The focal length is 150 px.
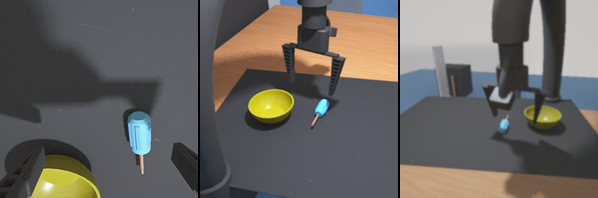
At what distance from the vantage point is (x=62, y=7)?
12.1 centimetres

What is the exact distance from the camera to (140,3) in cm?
12.1

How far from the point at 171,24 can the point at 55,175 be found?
0.731ft

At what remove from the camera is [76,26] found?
0.127 meters

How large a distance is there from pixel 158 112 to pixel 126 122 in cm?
3.8

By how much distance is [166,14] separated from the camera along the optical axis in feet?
0.409

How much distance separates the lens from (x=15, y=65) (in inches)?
5.57

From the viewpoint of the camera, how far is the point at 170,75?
5.89 inches

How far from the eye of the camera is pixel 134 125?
151mm

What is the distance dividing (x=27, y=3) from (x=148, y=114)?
0.506 feet

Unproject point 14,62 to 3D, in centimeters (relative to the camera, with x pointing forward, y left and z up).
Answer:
(14.0, 7.7, 3.3)

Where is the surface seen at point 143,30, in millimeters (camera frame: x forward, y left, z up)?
(130, -39, 59)

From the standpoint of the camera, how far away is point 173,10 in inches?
4.86

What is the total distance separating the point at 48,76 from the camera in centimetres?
14.7

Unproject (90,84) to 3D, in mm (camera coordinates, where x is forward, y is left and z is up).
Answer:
(152, 9, 15)
